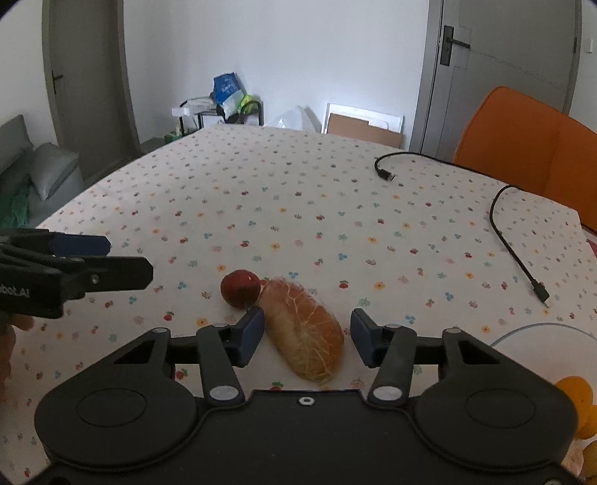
> I need the width of the red fruit at [239, 287]. Reply in plain English.
I'd estimate 2.6 centimeters.
